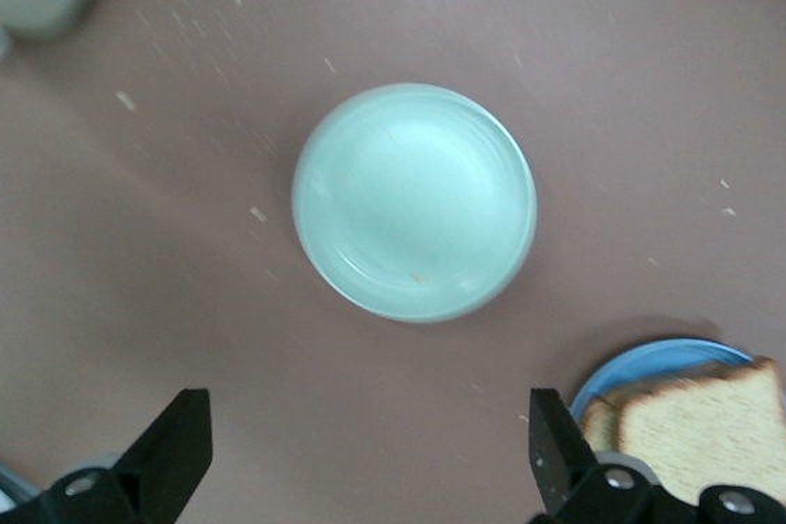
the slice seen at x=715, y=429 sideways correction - right by 27.5 cm
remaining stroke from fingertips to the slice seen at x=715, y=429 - 28.1 cm
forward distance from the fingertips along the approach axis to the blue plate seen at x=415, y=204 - 31.1 cm
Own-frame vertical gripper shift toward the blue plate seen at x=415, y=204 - up
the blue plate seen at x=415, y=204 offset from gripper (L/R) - right by 1.8 cm
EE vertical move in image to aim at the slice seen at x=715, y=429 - down
